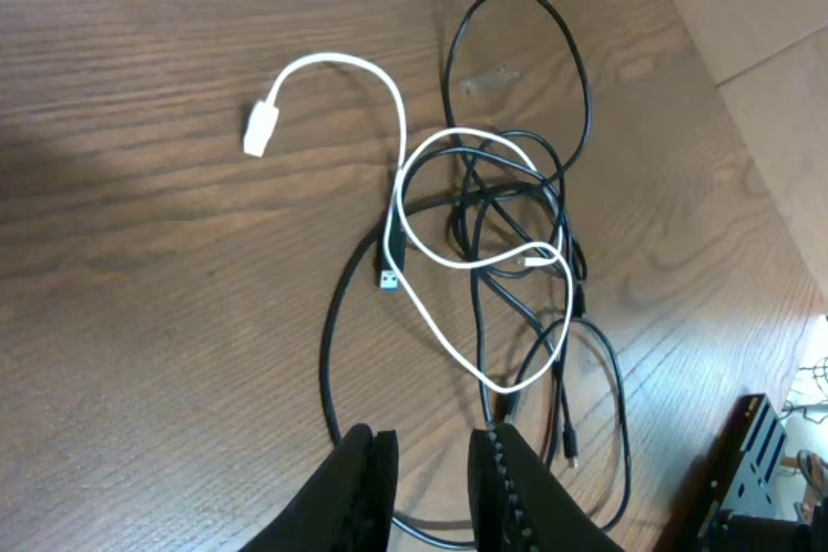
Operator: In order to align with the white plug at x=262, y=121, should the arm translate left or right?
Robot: The white plug at x=262, y=121 lies to the gripper's left.
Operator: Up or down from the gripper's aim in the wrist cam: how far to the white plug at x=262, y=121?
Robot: On the wrist cam picture, the white plug at x=262, y=121 is away from where the fingers aim, vertically, by 2.3 centimeters up.
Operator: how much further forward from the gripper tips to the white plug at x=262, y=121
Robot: In the gripper's forward direction, the gap from the tips to the white plug at x=262, y=121 measures 24.4 centimeters.
